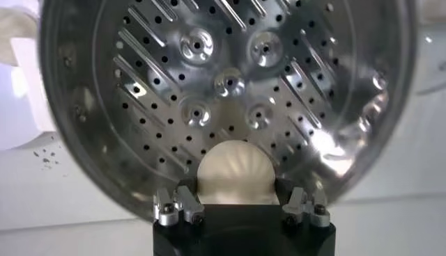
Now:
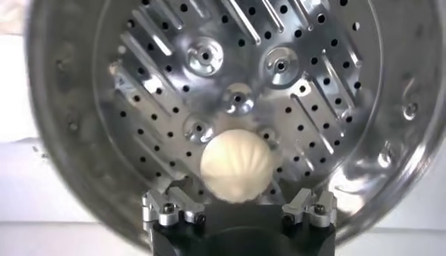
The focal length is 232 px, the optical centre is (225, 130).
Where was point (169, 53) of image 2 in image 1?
[164, 44]
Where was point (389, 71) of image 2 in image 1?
[361, 46]
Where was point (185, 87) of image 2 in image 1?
[180, 75]
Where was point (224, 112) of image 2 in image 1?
[219, 96]
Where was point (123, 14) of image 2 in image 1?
[119, 12]
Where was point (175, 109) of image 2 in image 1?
[173, 97]
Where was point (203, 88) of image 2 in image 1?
[198, 74]
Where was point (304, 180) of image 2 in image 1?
[296, 152]
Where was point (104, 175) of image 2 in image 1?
[114, 162]
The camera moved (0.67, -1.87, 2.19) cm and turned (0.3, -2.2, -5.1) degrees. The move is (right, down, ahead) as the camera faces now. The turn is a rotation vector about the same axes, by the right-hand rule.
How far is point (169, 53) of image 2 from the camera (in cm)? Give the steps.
Same point in image 1: (164, 44)
Lens distortion: small
Corrected for the turn = (164, 44) rotated by (-0.3, 2.2, 5.1) degrees = (181, 41)
Disparity in x = 181 - 169 = 12 px
Pixels from centre = 181 - 225 = -44 px
Depth = (focal length · move right - pixels from centre · move ahead) / disparity = (232 · 0.67 - (-44) · 2.19) / 12 = (155.44 - (-96.36)) / 12 = 251.8 / 12 = 21.0 cm
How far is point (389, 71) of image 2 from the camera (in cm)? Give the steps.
Same point in image 1: (361, 46)
Lens distortion: small
Corrected for the turn = (361, 46) rotated by (-0.3, 2.2, 5.1) degrees = (380, 58)
Disparity in y = 58 - 71 = -13 px
Pixels from centre = 58 - 130 = -72 px
Depth = (focal length · move down - pixels from centre · move ahead) / disparity = (232 · (-1.87) - (-72) · 2.19) / (-13) = (-433.84 - (-157.68)) / (-13) = -276.16 / (-13) = 21.2 cm
